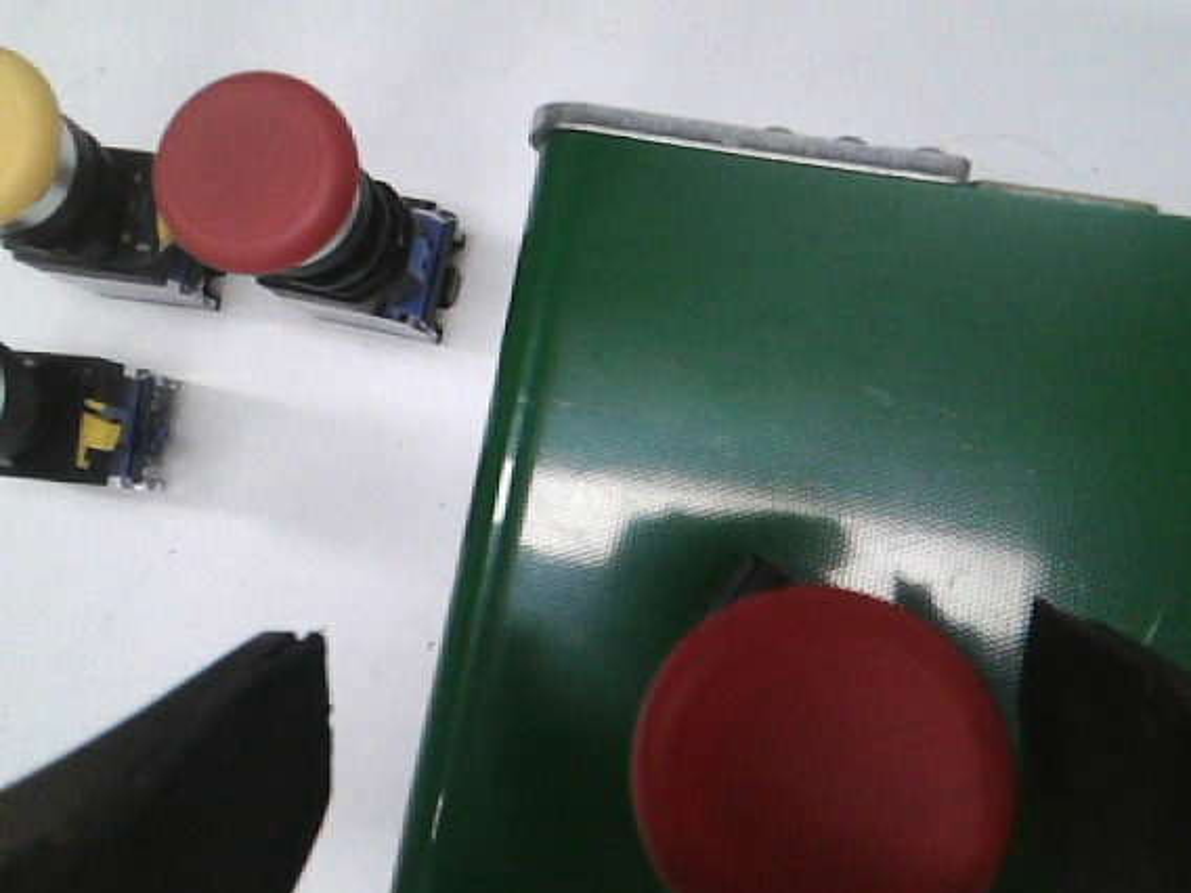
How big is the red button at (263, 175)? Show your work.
True span ~ 3.7 cm
Endpoints: (161, 141), (352, 205)
Span in pixels = sqrt((352 - 161)**2 + (205 - 141)**2) = 201 px
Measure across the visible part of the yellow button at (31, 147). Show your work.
True span ~ 2.6 cm
Endpoints: (31, 63), (31, 204)
Span in pixels = 204 - 63 = 141 px
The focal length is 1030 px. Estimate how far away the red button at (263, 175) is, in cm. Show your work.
Depth = focal length * true span / span in pixels = 1030 * 3.7 / 201 = 19.0 cm
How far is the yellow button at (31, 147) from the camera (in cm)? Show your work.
Depth = focal length * true span / span in pixels = 1030 * 2.6 / 141 = 19.0 cm
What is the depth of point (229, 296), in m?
0.268
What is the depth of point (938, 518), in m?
0.179
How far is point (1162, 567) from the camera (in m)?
0.175
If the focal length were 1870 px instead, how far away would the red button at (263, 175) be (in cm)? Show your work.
Depth = focal length * true span / span in pixels = 1870 * 3.7 / 201 = 34.4 cm
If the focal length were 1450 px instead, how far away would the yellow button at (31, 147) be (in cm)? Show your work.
Depth = focal length * true span / span in pixels = 1450 * 2.6 / 141 = 26.7 cm
